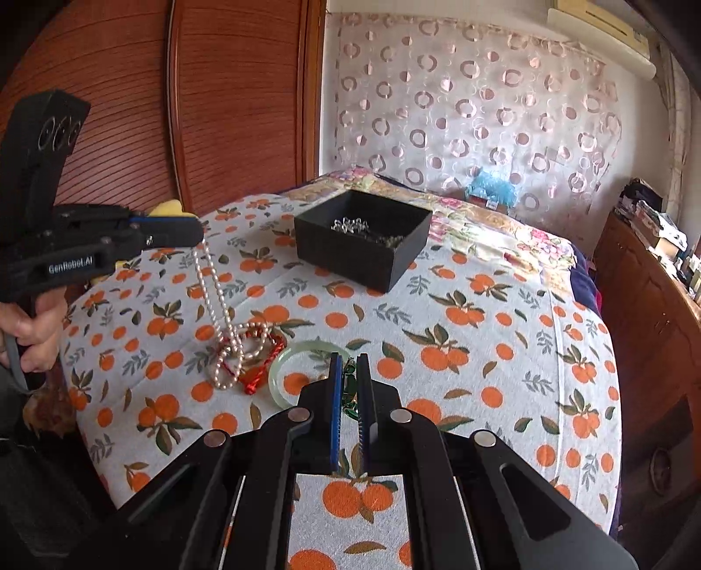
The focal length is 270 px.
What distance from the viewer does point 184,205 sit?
828 millimetres

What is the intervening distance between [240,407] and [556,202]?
216.3 cm

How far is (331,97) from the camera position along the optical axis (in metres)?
1.849

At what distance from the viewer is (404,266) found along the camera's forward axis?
0.300 m

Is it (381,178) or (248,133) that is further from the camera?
(381,178)

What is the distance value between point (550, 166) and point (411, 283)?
1933 mm

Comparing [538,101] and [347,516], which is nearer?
[347,516]

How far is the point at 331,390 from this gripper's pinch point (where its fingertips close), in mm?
37

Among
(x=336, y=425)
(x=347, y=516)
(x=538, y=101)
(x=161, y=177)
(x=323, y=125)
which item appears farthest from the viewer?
(x=323, y=125)

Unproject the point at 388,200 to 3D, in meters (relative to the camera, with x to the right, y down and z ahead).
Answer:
(0.055, -0.130, 0.352)

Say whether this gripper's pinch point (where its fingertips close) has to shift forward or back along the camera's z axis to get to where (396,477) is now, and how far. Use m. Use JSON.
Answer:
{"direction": "forward", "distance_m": 0.019}

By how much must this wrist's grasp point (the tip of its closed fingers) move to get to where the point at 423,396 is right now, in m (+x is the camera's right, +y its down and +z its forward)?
(0.057, 0.043, 0.068)

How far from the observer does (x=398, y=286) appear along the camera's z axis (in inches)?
11.77

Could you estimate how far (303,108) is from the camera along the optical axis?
3.704ft

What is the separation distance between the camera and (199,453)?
57 mm

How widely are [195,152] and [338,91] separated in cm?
163.1

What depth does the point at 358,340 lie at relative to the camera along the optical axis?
0.783 ft

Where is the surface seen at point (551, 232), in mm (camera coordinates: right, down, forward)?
(1524, -477, 1568)

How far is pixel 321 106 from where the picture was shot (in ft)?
6.335

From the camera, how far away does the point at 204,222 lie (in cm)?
41.5

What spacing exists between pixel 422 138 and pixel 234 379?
2.103 metres

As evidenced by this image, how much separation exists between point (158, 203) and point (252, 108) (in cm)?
55.4

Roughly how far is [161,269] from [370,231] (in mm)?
303

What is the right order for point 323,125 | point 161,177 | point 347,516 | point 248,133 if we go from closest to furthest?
point 347,516
point 161,177
point 248,133
point 323,125

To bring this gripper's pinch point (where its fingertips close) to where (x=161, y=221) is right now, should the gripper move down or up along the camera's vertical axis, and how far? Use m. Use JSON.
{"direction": "up", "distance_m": 0.082}

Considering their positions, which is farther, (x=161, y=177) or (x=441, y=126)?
(x=441, y=126)

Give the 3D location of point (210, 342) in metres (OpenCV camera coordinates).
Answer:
(-0.130, 0.044, 0.227)
